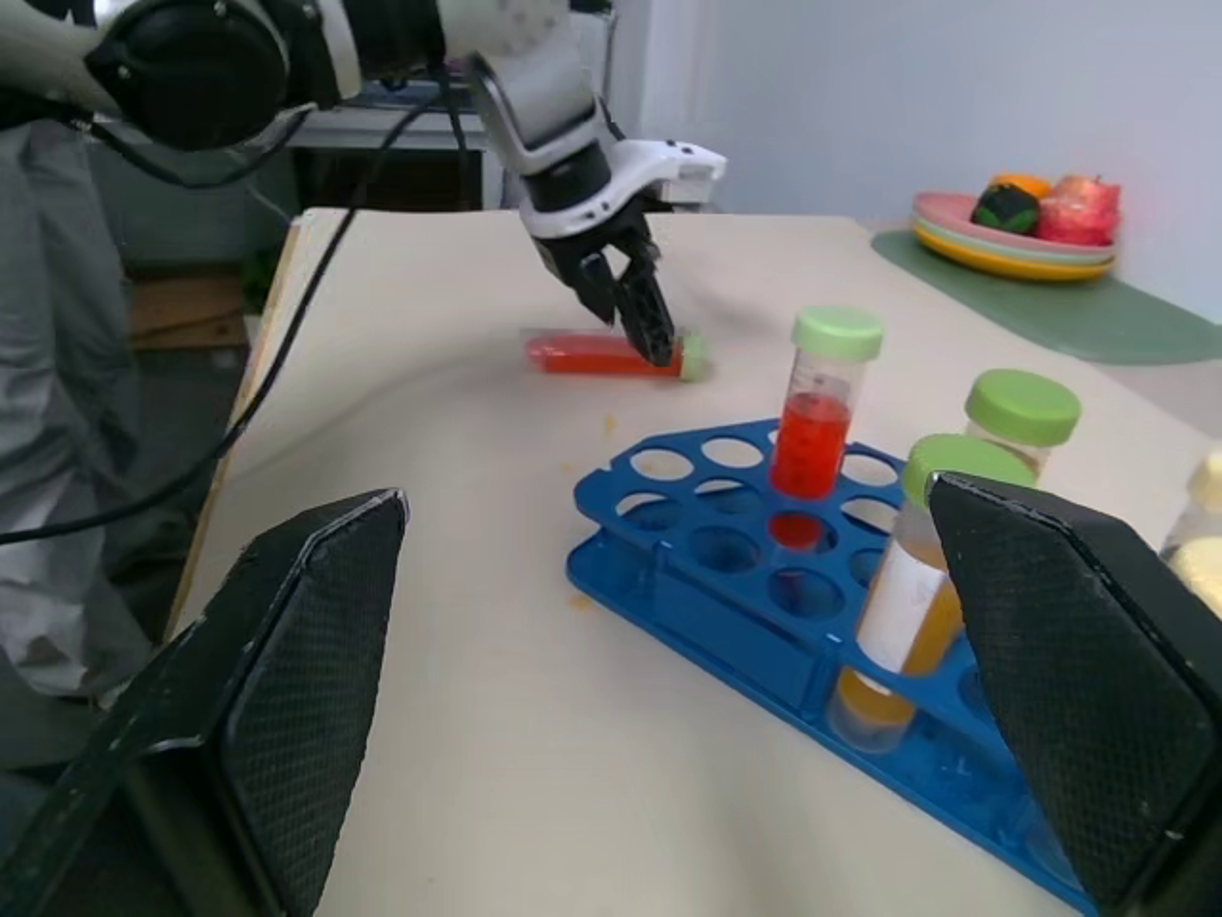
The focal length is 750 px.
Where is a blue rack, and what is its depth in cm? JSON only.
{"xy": [684, 558], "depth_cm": 28.4}
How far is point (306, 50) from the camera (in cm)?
29.9
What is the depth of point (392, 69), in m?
0.33
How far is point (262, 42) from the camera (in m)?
0.27
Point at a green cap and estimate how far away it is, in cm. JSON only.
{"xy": [1028, 409], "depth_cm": 24.1}
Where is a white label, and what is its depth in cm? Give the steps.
Pixel: (905, 583)
Endpoints: (872, 597), (924, 621)
Span in pixels = sqrt((924 - 872)^2 + (621 - 597)^2) = 57 px
True span ≈ 1.6 cm
Distance from the camera = focal length * true span / span in pixels = 750 * 1.6 / 57 = 21.1 cm
